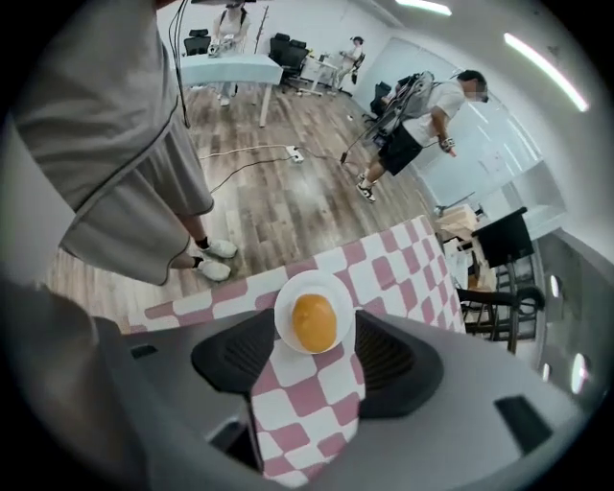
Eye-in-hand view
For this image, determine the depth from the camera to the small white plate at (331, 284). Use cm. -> Roughly 28.1 cm.
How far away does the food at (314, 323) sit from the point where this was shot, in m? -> Around 0.199 m.
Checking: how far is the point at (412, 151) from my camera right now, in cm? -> Its depth is about 96.3 cm.
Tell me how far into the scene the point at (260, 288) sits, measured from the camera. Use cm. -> Close to 24.4 cm.
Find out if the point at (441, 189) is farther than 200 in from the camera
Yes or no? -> no
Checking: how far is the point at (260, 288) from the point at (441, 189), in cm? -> Somewhere around 366.5 cm.
